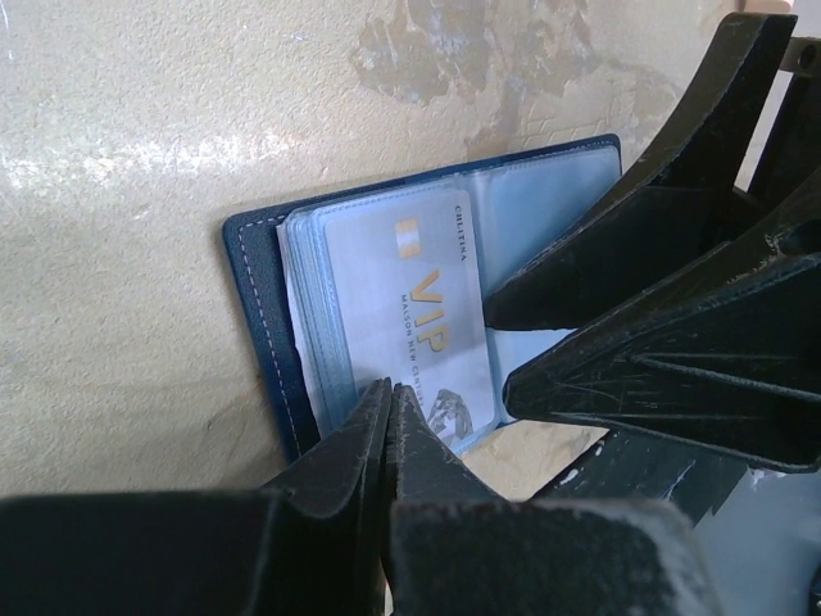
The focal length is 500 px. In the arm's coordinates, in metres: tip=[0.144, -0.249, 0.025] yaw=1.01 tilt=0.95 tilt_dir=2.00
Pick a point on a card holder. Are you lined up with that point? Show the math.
Card holder: at (249, 231)
Going straight down, the gripper lands at: (364, 385)
Gap right in the picture ≈ -0.038 m
Gap up in the picture ≈ 0.046 m
Picture right, in the arm's axes = (cos(yaw), sin(yaw)) = (cos(1.01), sin(1.01)) = (0.532, 0.847)
Picture up, in the arm's axes = (-sin(yaw), cos(yaw)) = (-0.847, 0.532)
Move = gap right * picture right + gap up * picture up = -0.038 * (0.532, 0.847) + 0.046 * (-0.847, 0.532) = (-0.059, -0.008) m
Goal = tip + move = (0.144, -0.249) + (-0.059, -0.008) = (0.085, -0.257) m
Distance to move = sqrt((-0.059)^2 + (-0.008)^2) = 0.060 m
Lined up (within 0.02 m)? 0.060 >= 0.02, so no
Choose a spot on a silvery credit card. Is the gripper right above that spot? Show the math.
Silvery credit card: at (403, 256)
Going straight down, the gripper lands at: (364, 385)
Gap right in the picture ≈ 0.006 m
Gap up in the picture ≈ 0.040 m
Picture right, in the arm's axes = (cos(yaw), sin(yaw)) = (cos(1.01), sin(1.01)) = (0.532, 0.847)
Picture up, in the arm's axes = (-sin(yaw), cos(yaw)) = (-0.847, 0.532)
Move = gap right * picture right + gap up * picture up = 0.006 * (0.532, 0.847) + 0.040 * (-0.847, 0.532) = (-0.031, 0.026) m
Goal = tip + move = (0.144, -0.249) + (-0.031, 0.026) = (0.113, -0.223) m
Distance to move = sqrt((-0.031)^2 + 0.026^2) = 0.040 m
Lined up (within 0.02 m)? 0.040 >= 0.02, so no
